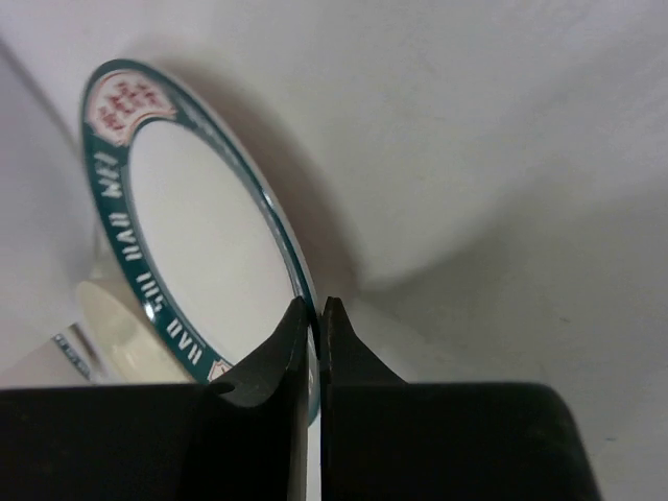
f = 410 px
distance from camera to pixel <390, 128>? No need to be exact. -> I'd say 11 centimeters.
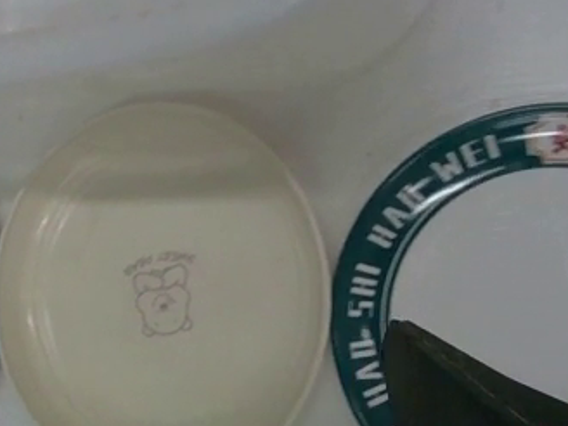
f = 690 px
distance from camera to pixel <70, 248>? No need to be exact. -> I'd say 39 centimeters.
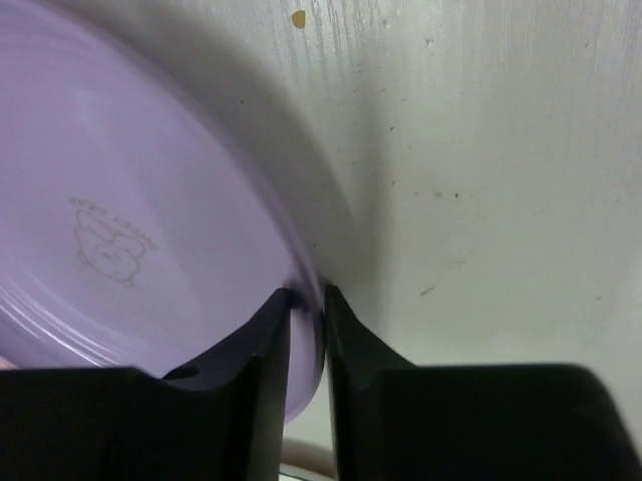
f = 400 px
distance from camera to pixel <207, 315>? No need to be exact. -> I'd say 17 centimeters.
